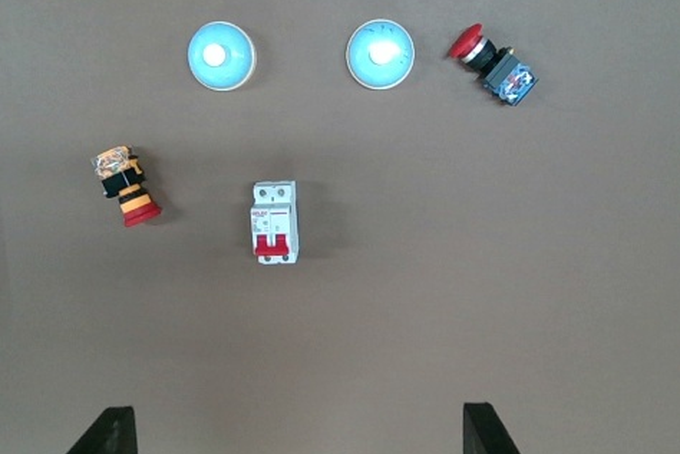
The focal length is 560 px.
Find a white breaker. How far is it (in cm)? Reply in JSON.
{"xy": [273, 213], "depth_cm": 50.5}
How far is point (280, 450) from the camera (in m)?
0.626
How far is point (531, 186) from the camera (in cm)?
55.0
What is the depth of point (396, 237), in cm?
56.7
